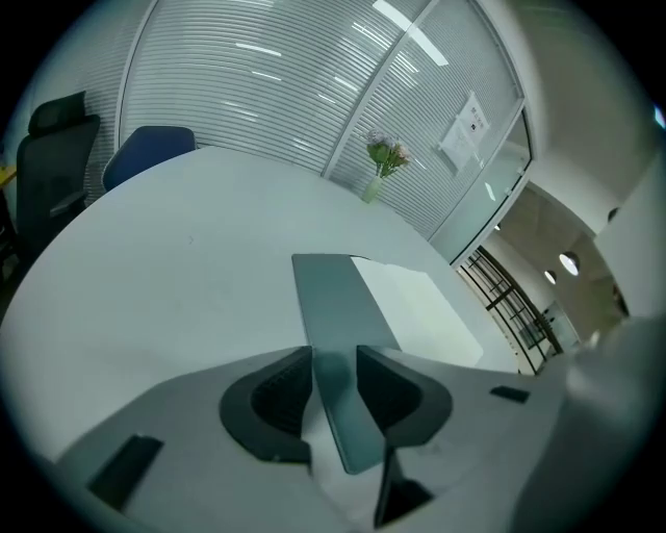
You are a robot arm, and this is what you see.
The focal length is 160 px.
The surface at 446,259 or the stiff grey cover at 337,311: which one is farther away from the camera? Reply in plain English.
The surface at 446,259 is further away.

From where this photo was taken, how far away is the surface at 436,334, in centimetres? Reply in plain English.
Somewhere near 19.1 cm.

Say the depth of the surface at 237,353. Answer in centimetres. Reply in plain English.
Somewhere near 9.2 cm.

